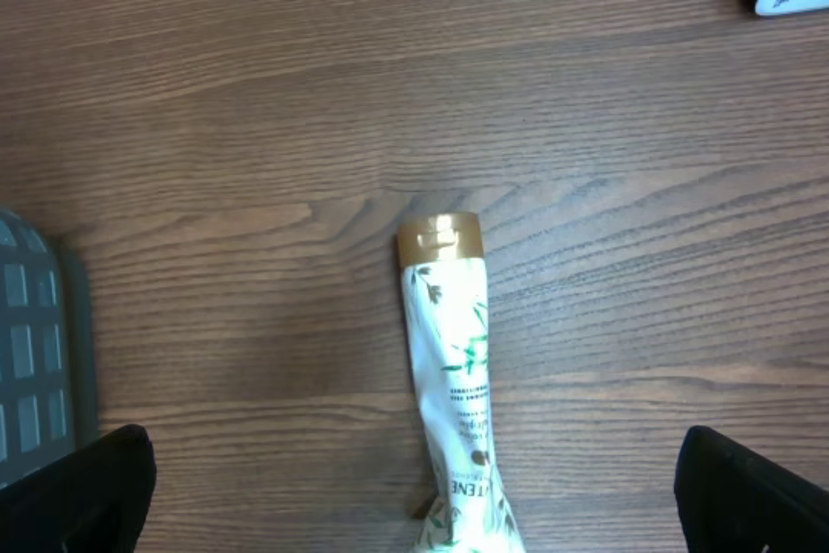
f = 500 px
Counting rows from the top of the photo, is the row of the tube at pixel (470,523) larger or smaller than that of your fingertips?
Larger.
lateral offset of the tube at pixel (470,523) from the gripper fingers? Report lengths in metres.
Right by 0.033m.
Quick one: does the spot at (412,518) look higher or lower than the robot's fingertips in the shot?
Lower.
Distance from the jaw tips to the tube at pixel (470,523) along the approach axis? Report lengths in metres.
0.101m.
